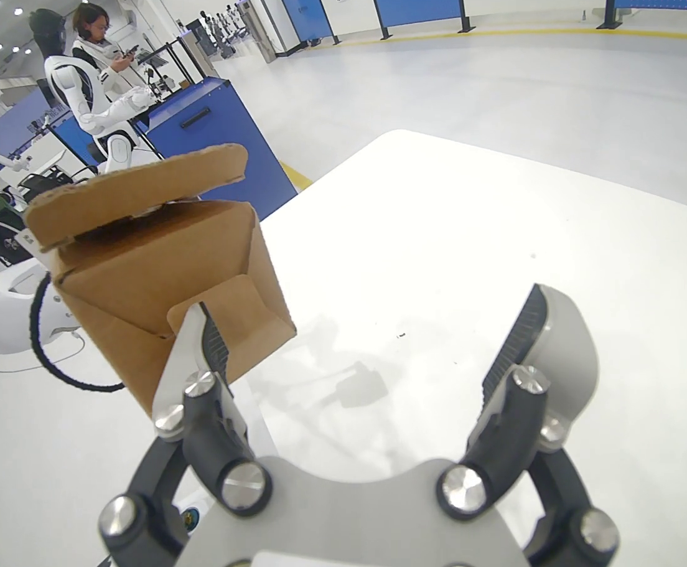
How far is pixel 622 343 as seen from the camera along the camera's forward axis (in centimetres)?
29.4

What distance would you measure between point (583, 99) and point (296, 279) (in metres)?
2.107

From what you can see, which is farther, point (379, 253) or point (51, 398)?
point (51, 398)

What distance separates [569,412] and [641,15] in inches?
146.66

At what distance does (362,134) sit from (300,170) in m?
0.563

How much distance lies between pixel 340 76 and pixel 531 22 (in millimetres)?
1980

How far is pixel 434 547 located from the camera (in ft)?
0.160

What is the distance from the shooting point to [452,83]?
2.327 metres

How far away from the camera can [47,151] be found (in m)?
3.362

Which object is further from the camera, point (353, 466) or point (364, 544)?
point (353, 466)

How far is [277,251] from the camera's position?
613 millimetres

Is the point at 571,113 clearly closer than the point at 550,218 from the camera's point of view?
No

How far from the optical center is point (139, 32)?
459.6 cm

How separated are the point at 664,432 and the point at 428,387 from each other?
0.212 m

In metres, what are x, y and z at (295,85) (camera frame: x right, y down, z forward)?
(-0.594, -2.613, 3.869)

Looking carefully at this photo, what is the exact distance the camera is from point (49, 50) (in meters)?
1.651

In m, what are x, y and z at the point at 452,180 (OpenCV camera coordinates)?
(0.212, -0.195, 0.555)

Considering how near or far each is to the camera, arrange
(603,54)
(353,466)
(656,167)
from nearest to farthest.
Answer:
(353,466), (656,167), (603,54)

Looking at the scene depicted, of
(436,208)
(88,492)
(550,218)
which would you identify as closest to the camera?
(550,218)

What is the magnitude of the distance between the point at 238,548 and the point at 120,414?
2020 millimetres

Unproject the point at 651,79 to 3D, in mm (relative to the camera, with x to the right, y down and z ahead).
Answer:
(1762, -1165, 1512)

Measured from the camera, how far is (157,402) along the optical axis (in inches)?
3.28

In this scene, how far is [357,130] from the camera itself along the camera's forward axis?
94.28 inches
